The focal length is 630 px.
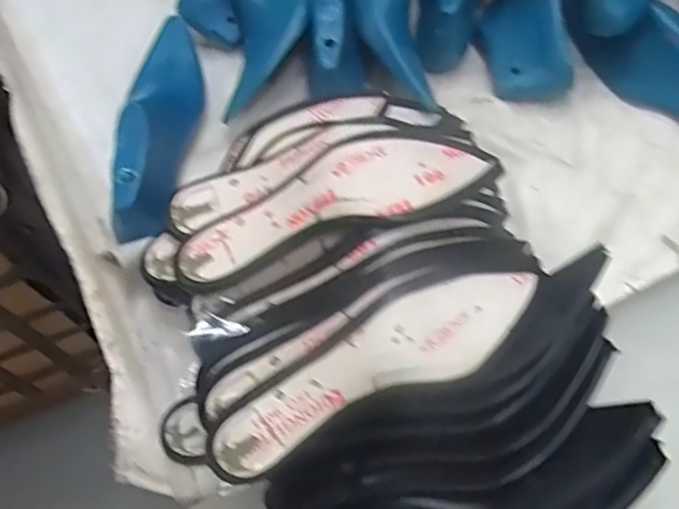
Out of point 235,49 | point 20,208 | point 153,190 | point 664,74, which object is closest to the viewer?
point 153,190

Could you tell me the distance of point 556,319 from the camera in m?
0.41

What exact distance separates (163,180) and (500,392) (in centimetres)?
32.2

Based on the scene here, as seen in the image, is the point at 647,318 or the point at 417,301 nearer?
the point at 417,301

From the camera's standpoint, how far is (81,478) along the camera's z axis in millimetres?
1401

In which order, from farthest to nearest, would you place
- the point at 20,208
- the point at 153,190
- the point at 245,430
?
1. the point at 20,208
2. the point at 153,190
3. the point at 245,430

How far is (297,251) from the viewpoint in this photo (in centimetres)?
45.7

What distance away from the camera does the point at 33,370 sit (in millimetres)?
1064

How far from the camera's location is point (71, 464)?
1389mm

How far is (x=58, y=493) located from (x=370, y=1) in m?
1.28

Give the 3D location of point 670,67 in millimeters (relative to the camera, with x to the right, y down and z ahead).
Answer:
(301, -170, 574)

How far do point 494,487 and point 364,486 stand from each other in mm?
82

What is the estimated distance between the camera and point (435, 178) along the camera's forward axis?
17.35 inches

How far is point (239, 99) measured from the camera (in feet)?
1.98

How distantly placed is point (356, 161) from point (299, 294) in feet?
0.33

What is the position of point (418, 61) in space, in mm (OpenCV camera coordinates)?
(76, -186, 608)

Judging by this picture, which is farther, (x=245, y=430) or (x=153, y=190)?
(x=153, y=190)

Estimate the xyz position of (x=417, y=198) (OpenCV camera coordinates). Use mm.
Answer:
(53, -38, 430)

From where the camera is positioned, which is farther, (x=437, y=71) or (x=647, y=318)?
(x=437, y=71)

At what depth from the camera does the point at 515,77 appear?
603 mm

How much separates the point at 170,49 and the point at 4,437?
1.08 m

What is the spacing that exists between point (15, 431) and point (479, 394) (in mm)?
1271

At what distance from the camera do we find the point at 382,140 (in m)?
0.45
